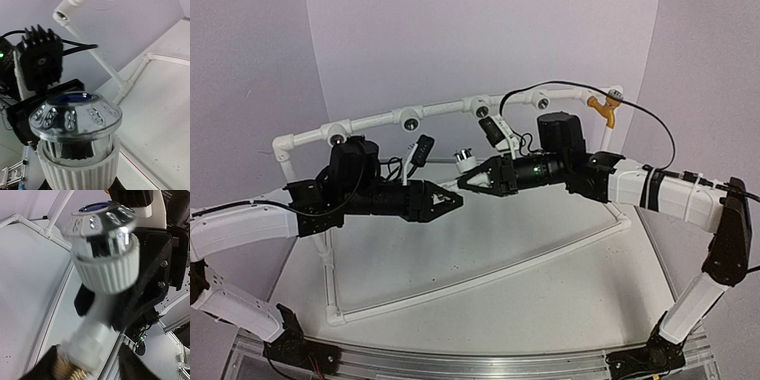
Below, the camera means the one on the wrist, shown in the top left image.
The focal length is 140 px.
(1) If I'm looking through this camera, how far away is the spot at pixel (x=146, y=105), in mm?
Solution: 467
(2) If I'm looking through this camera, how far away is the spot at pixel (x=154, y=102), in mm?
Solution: 448
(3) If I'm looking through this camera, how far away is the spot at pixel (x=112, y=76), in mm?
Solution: 499
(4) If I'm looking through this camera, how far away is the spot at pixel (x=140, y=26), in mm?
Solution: 588
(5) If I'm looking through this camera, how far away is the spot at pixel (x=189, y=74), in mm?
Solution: 402
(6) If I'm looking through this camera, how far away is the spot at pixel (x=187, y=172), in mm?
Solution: 253
